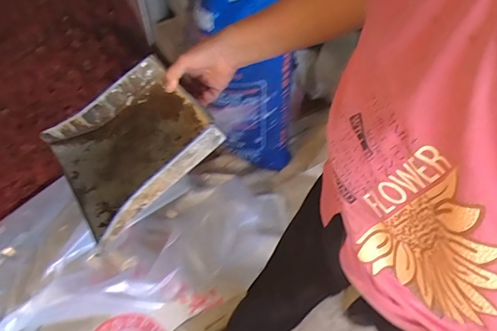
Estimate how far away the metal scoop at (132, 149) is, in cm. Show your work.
Opposite edges: (73, 195), (199, 104)
Real size ≈ 23.8 cm
Size in pixels = √((199 - 73)² + (195 - 104)²) = 155 px
Focal length ≈ 380 px
Distance = focal length × real size / size in pixels = 380 × 23.8 / 155 = 58.3 cm
